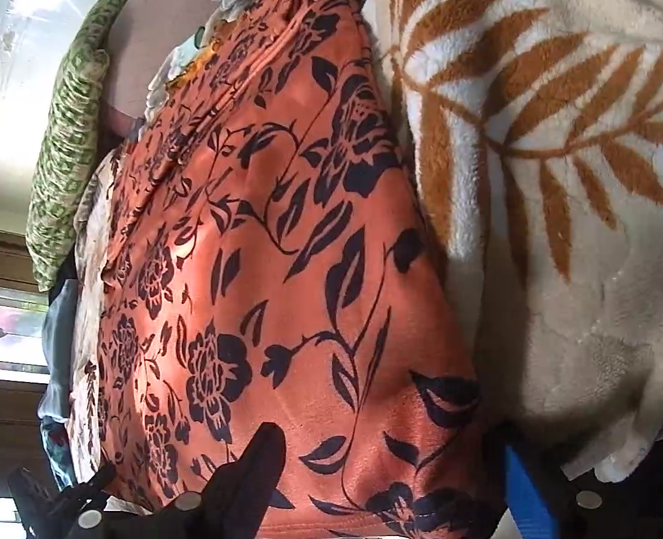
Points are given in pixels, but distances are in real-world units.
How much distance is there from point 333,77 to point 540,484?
198 mm

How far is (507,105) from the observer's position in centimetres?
9.7

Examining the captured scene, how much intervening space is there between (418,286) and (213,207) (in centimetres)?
17.5

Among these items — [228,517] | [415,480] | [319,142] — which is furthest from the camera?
[319,142]

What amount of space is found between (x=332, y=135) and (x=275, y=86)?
0.11 metres

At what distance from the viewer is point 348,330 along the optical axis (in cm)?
13.0

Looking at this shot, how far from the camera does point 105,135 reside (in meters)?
0.71

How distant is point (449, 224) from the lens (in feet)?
0.34

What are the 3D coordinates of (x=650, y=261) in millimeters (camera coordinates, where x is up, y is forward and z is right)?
(6, 65, 77)

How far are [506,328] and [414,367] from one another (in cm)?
2.9

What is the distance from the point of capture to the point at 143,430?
272mm

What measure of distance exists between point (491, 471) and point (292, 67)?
8.82 inches

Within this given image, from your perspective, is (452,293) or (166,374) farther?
(166,374)

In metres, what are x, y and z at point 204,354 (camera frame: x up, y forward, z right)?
(-0.048, 0.209, -0.078)

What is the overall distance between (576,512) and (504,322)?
0.06 metres

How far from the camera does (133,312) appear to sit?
1.066ft

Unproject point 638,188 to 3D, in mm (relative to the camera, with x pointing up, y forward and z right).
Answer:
(25, 68, 76)

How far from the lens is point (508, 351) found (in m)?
0.09

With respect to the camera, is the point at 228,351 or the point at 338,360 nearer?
the point at 338,360

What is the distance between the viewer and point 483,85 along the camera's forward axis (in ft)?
0.32

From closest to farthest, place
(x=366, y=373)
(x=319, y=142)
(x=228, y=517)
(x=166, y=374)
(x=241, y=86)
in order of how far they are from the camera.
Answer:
(x=228, y=517)
(x=366, y=373)
(x=319, y=142)
(x=166, y=374)
(x=241, y=86)

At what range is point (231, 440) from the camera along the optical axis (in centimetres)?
17.7

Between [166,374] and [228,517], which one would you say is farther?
[166,374]
